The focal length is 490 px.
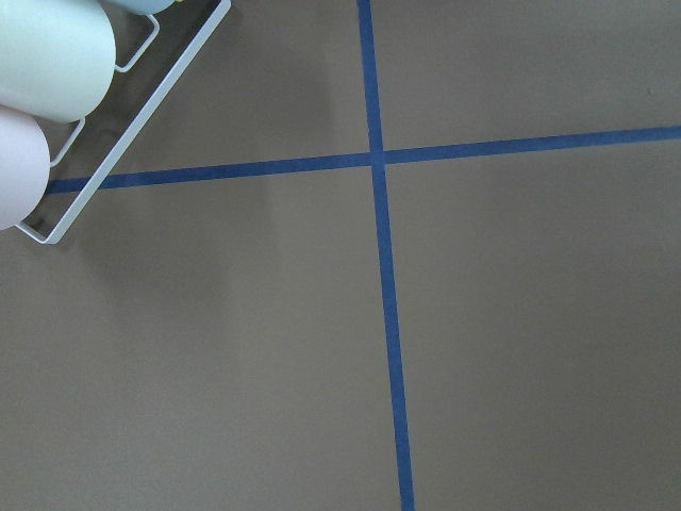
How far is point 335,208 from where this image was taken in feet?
1.21

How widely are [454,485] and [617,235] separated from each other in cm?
22.0

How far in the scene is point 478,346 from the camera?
365 mm

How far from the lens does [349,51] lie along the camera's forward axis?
14.53 inches

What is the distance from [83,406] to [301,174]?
23.7cm

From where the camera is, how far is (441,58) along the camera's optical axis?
1.209 feet

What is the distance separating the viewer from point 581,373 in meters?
0.36

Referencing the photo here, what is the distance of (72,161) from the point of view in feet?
1.21

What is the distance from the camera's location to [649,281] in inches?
14.35

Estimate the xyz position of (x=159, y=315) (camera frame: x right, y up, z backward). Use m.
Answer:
(-0.135, -0.042, -0.368)

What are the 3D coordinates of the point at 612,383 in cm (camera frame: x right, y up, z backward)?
(20.0, -9.2, -36.4)

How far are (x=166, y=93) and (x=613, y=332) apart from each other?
37.6cm

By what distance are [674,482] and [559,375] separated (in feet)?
0.38

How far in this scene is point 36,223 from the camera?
0.37 m

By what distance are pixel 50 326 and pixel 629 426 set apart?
435 millimetres

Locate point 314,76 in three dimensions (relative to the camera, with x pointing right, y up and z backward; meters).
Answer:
(-0.020, 0.136, -0.369)

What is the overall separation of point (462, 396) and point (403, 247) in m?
0.12

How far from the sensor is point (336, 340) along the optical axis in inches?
14.42
